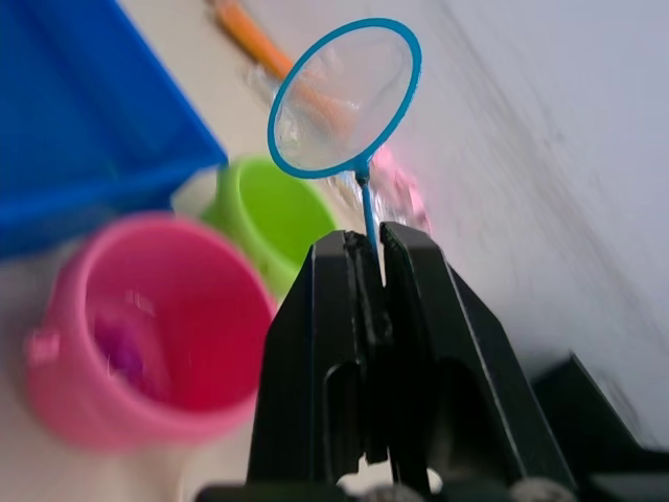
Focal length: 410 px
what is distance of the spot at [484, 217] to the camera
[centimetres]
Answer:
72.9
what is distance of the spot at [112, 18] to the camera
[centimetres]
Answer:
31.4
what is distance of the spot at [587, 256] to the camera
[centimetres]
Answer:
70.5
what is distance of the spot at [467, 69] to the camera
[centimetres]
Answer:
65.3
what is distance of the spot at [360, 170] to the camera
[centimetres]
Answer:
16.4
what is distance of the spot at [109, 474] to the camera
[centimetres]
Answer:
20.3
